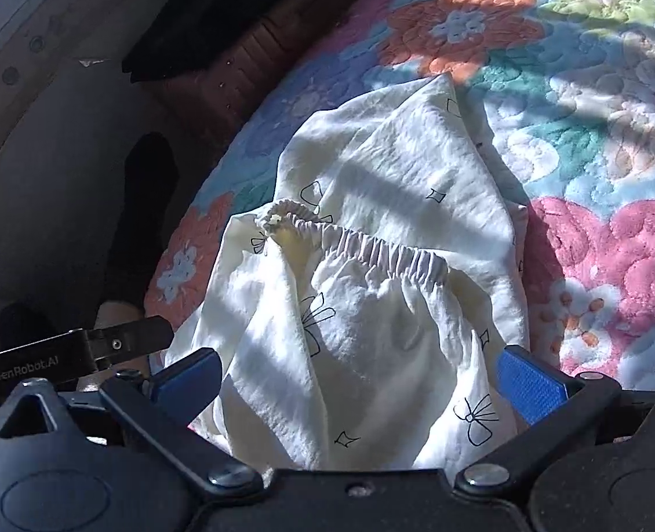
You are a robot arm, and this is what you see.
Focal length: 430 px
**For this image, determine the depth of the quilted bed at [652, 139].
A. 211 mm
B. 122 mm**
A

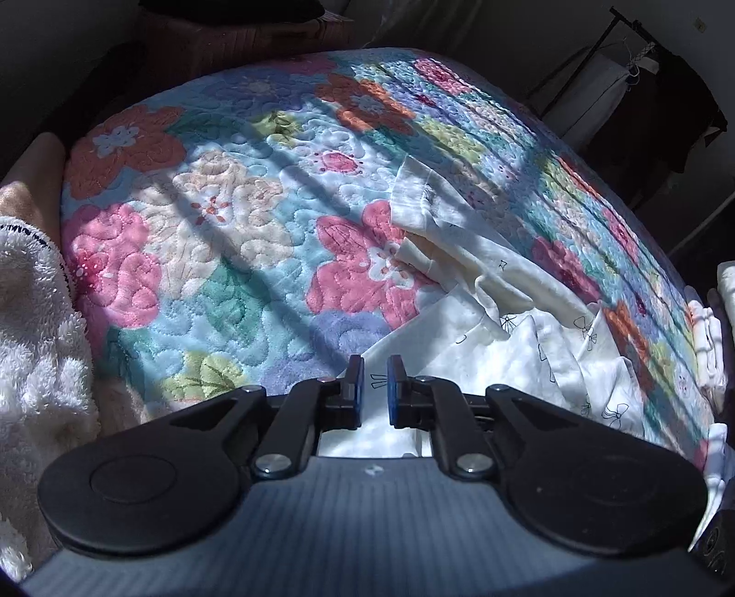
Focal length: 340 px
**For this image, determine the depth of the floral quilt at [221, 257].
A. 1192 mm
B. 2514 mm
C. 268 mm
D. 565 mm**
C

